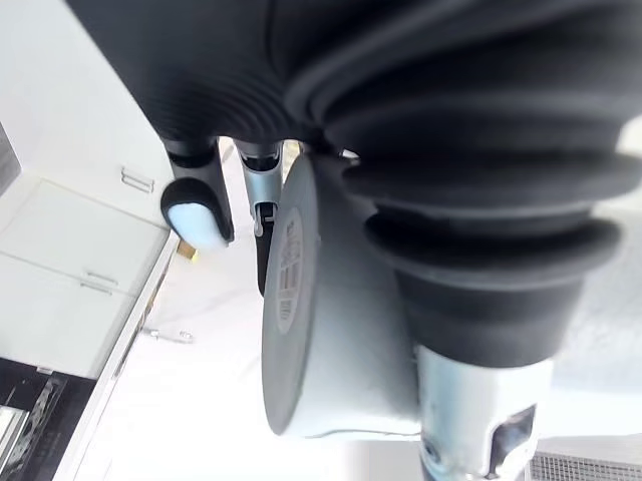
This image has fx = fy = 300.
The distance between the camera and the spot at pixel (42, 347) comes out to 50 inches.
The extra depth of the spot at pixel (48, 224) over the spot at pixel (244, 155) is 49 inches.
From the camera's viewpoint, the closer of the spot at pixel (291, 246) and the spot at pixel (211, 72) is the spot at pixel (211, 72).
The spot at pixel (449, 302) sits 2 inches from the camera.
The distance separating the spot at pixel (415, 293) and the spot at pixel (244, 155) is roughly 4 inches.
